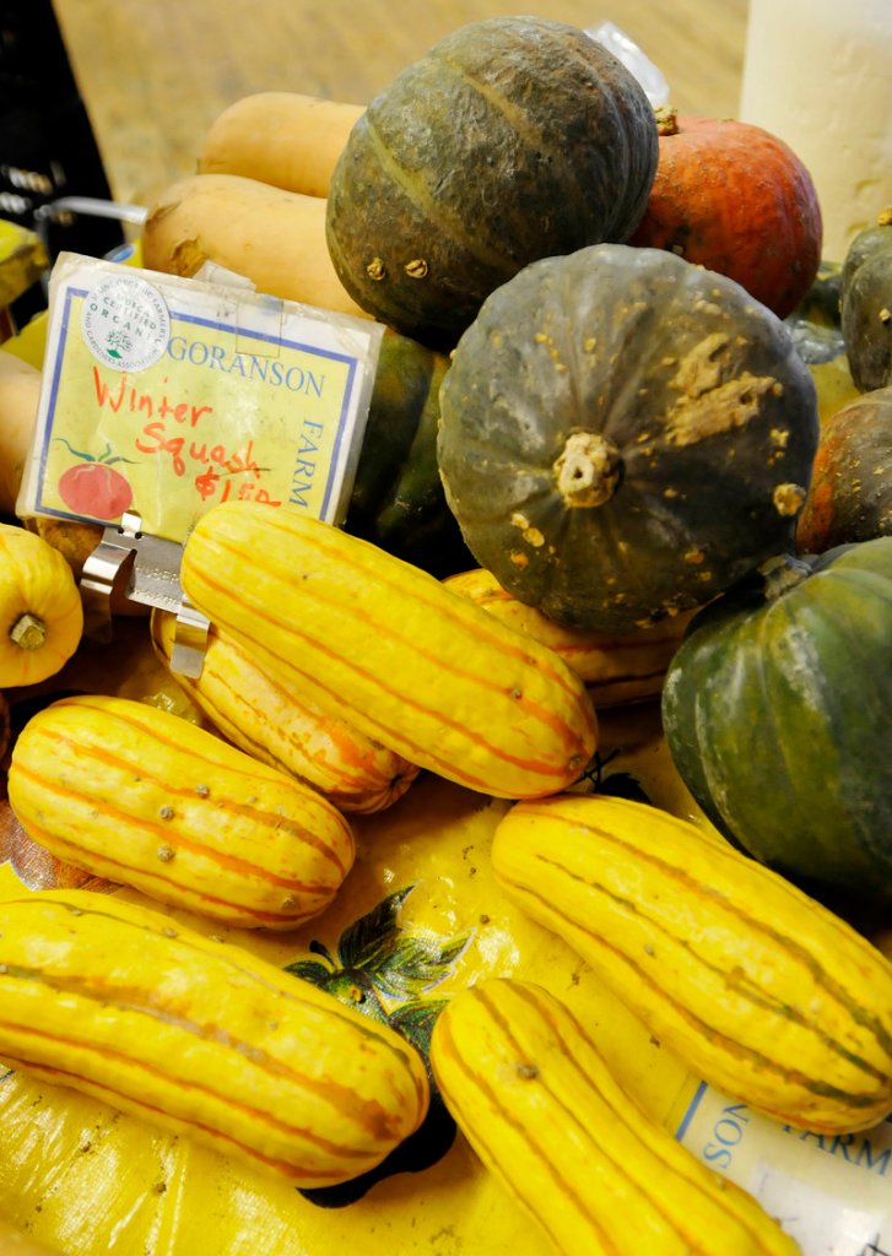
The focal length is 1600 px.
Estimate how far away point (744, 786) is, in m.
0.59
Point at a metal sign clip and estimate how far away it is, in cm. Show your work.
Location: (142, 585)
Opposite edges: (102, 534), (203, 665)
Apparent size = sqrt((203 - 102)^2 + (665 - 534)^2) = 165 px
Real size ≈ 7.4 cm
Distance = focal length * real size / apparent size = 1600 * 7.4 / 165 = 71.8 cm
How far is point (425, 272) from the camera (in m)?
0.68
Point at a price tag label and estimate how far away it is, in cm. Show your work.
Location: (193, 400)
Opposite edges: (42, 398), (368, 402)
Apparent size = sqrt((368 - 42)^2 + (402 - 398)^2) = 326 px
Real size ≈ 14.5 cm
Distance = focal length * real size / apparent size = 1600 * 14.5 / 326 = 71.2 cm
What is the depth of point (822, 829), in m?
0.58
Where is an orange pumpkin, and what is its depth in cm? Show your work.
Location: (735, 207)
Opposite edges: (658, 112), (810, 285)
Apparent size = sqrt((810 - 658)^2 + (285 - 112)^2) = 230 px
Real size ≈ 11.1 cm
Distance = focal length * real size / apparent size = 1600 * 11.1 / 230 = 77.2 cm
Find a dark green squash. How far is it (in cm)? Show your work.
Location: (623, 436)
Opposite edges: (511, 590), (736, 285)
Apparent size = sqrt((736 - 511)^2 + (590 - 285)^2) = 379 px
Real size ≈ 14.1 cm
Distance = focal length * real size / apparent size = 1600 * 14.1 / 379 = 59.5 cm
